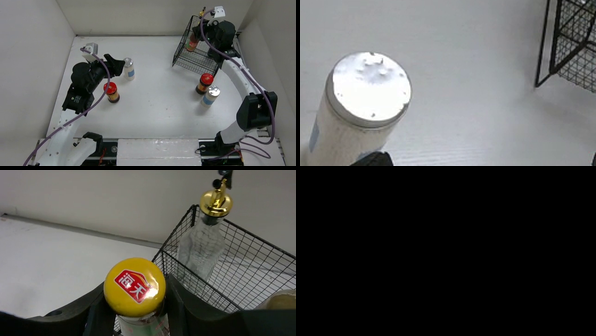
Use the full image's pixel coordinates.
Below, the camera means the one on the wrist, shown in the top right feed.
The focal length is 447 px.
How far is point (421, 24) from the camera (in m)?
0.539
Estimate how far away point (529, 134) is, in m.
0.544
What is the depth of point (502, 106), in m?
0.542
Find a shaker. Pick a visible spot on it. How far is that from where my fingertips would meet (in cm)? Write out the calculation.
Where the fingertips would meet: pixel (491, 160), depth ≈ 14.9 cm
Shaker: pixel (358, 111), depth ≈ 29.1 cm
Forward = object depth - fingertip depth = 29.1 - 14.9 = 14.2 cm
Right of the fingertips ≈ -9.3 cm
Down from the fingertips ≈ -1.7 cm
Distance = √(forward² + right² + down²) = √(14.2² + (-9.3)² + (-1.7)²) = 17.1 cm
